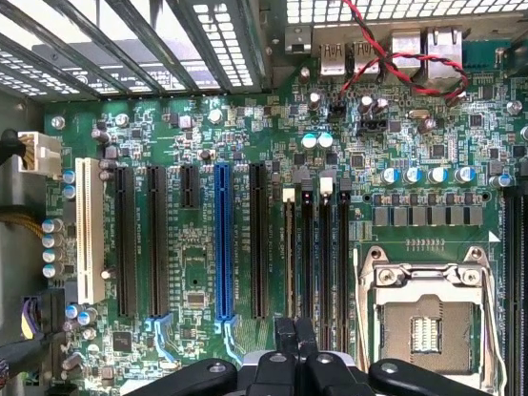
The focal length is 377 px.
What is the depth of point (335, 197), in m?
0.215
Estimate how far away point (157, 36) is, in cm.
15.4
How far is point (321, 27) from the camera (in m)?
0.183
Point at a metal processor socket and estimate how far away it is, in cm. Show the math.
Location: (426, 319)
Endpoints: (359, 320), (495, 320)
Apparent size = 495 − 359 = 136 px
Physical size ≈ 7.5 cm
Depth = focal length × physical size / apparent size = 377 × 7.5 / 136 = 20.8 cm
